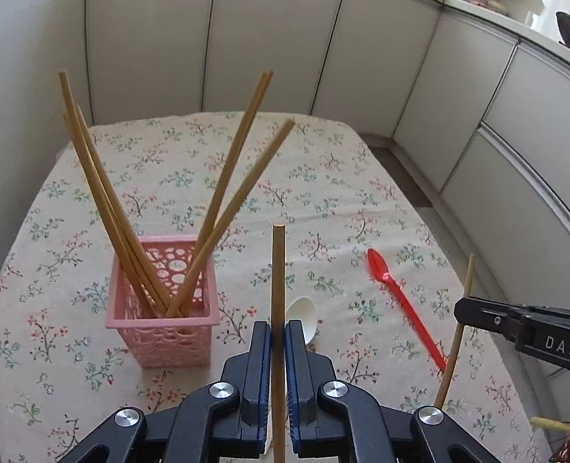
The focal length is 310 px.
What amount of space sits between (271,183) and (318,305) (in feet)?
0.719

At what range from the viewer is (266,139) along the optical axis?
55.5 cm

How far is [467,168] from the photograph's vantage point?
0.895 meters

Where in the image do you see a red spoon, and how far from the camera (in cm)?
(403, 300), 35.8 cm

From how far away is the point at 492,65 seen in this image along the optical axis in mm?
708

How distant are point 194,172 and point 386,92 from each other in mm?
968

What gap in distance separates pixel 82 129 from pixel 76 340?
20.3 cm

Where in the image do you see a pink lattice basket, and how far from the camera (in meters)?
(163, 330), 0.199 meters

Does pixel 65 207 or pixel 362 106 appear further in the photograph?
pixel 362 106

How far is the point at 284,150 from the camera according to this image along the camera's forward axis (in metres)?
0.545

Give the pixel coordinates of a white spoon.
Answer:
(303, 313)

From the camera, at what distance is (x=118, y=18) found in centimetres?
67.4

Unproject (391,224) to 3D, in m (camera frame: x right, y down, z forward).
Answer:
(0.170, -0.013, 0.471)

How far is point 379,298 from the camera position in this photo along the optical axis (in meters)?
0.362

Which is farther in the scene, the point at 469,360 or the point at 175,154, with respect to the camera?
the point at 175,154

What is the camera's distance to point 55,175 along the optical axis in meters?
0.387

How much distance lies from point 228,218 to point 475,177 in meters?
0.949

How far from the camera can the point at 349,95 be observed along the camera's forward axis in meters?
1.093

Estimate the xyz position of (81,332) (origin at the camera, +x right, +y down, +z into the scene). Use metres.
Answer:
(-0.206, 0.099, 0.249)
